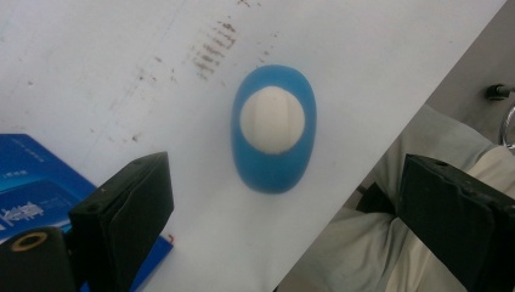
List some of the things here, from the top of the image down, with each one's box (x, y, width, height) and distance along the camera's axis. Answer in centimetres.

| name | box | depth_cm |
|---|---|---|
| blue and white plastic device | [231, 66, 85, 127] | 12.8 |
| blue box | [0, 134, 96, 108] | 27.7 |

